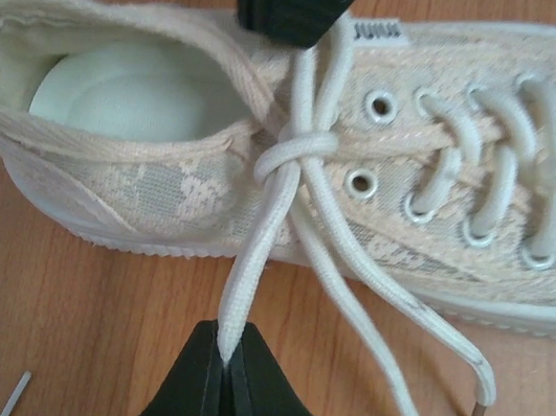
**Does reaching the small label mean moving the hand left or right?
A) left B) right**
B) right

**Question for the scene: gripper goes 3 cm ahead in its facing direction — is the small label still beyond it?
A) Yes B) No**
A) Yes

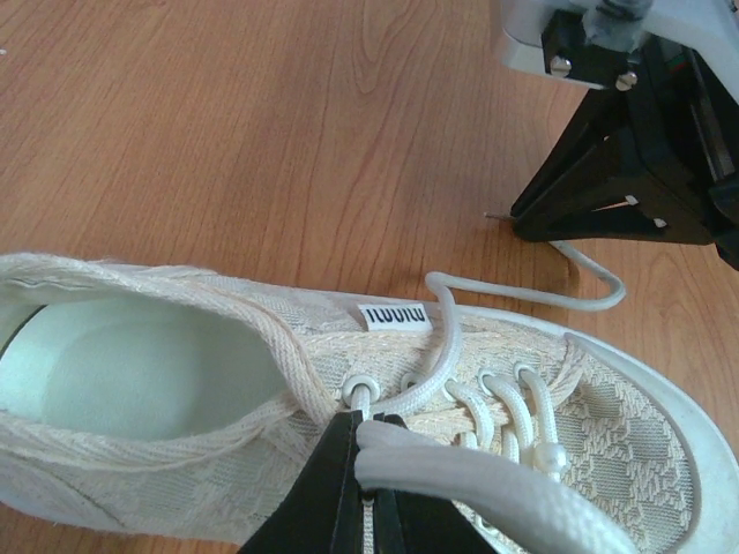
**Question for the scene: gripper goes 2 cm ahead in its facing direction — is the small label still beyond it?
A) No B) Yes**
B) Yes

